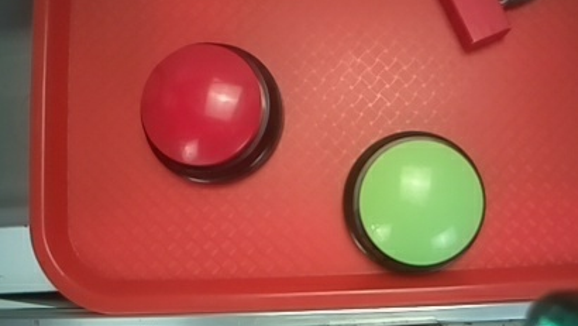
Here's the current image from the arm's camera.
Would the green button at column 419, row 199 appear on the left or right if this photo were shown mirrored?
Left
Asked which side of the red button at column 206, row 107 the green button at column 419, row 199 is on, which answer would be a lie, right or left?
Left
Cutting away the image from the top down, is the red button at column 206, row 107 gone before the green button at column 419, row 199?
Yes
